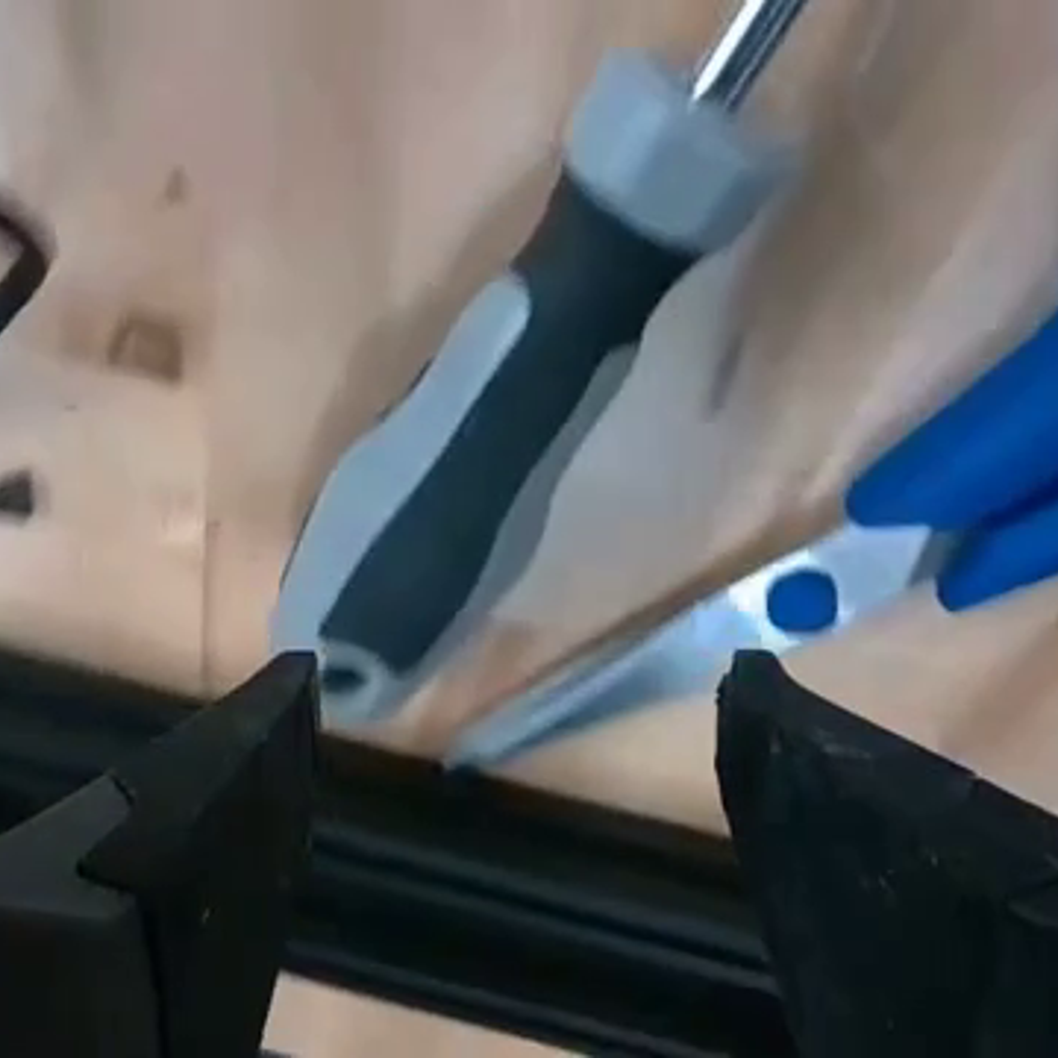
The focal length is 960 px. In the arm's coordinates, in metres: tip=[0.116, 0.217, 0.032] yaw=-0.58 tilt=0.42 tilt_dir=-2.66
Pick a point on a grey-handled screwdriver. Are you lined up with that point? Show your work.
Grey-handled screwdriver: at (492, 442)
Spot straight below the gripper: (564, 506)
Offset right in the picture ≈ -0.008 m
Offset up in the picture ≈ 0.023 m
Picture right, in the arm's axes = (cos(yaw), sin(yaw)) = (cos(-0.58), sin(-0.58)) = (0.836, -0.548)
Picture up, in the arm's axes = (-sin(yaw), cos(yaw)) = (0.548, 0.836)
Move = offset right · picture right + offset up · picture up = -0.008 · (0.836, -0.548) + 0.023 · (0.548, 0.836) = (0.006, 0.024) m
Target = tip + move = (0.116, 0.217) + (0.006, 0.024) = (0.122, 0.241) m
Length of the move = √(0.006² + 0.024²) = 0.025 m
Lined up (within 0.02 m)? 0.025 ≥ 0.02, so no
